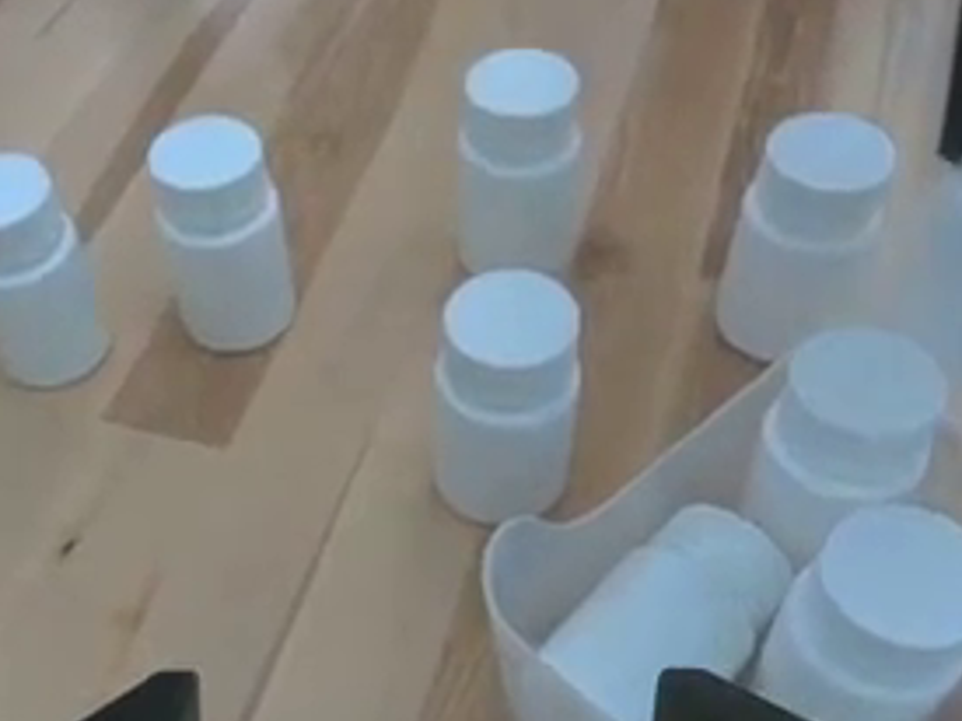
Looking at the picture, what's the actual width of the white cap at column 522, row 85?
A: 7.2cm
B: 1.5cm
C: 3.3cm
D: 15.6cm
C
distance the white cap at column 522, row 85 and the bottle at column 19, row 250
A: 35.3cm
B: 7.6cm
C: 16.4cm
C
